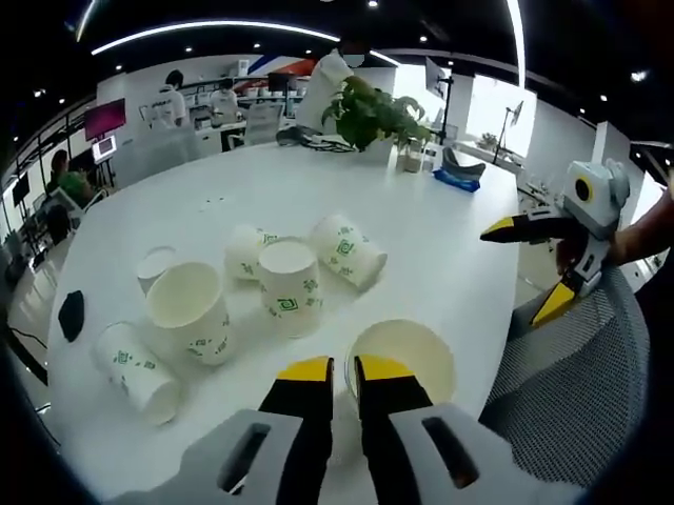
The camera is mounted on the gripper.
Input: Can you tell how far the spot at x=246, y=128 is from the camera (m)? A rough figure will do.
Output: About 1.90 m
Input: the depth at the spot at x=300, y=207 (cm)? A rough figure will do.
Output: About 44 cm
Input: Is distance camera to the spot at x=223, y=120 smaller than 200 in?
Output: Yes
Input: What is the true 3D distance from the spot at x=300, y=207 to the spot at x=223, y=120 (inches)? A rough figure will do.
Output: About 148 in
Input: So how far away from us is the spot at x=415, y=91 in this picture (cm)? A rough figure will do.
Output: About 419 cm
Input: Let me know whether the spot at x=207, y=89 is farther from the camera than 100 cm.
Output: Yes
